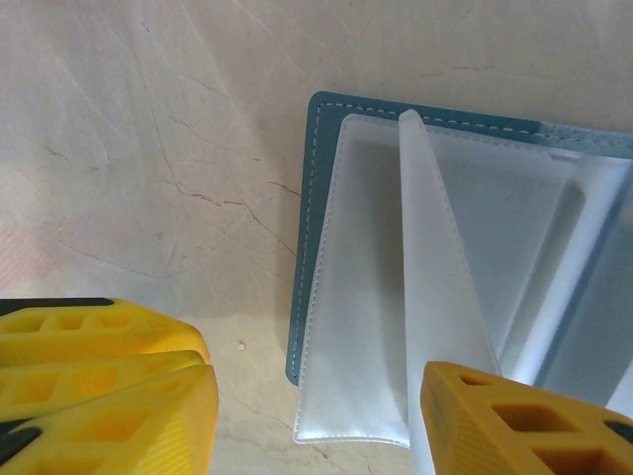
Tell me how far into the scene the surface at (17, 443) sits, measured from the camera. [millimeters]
60 millimeters.
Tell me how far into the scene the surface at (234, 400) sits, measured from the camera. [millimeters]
174 millimeters.
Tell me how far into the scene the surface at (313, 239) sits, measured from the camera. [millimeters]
121 millimeters.
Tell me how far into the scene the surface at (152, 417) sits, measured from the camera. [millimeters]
68 millimeters.
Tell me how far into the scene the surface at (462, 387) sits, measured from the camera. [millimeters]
75 millimeters.
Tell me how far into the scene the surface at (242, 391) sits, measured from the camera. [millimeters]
170 millimeters.
